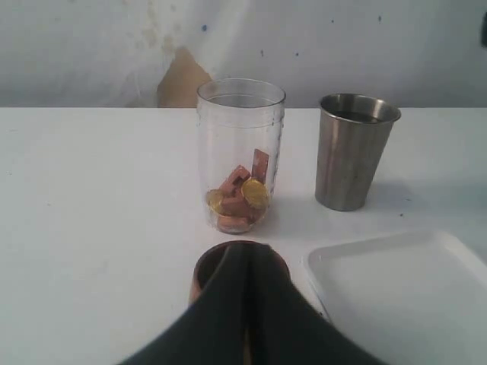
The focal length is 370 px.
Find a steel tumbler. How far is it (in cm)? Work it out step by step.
Position in the image: (354, 152)
Endpoints: (355, 210), (360, 94)
Size in the image = √((360 − 355)² + (210 − 94)²) = 116 px
True size ≈ 14.2 cm
Depth = focal length × true size ÷ size in the image = 370 × 14.2 ÷ 116 = 45.3 cm
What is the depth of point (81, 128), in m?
0.633
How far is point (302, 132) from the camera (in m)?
0.662
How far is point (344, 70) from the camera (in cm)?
77.3
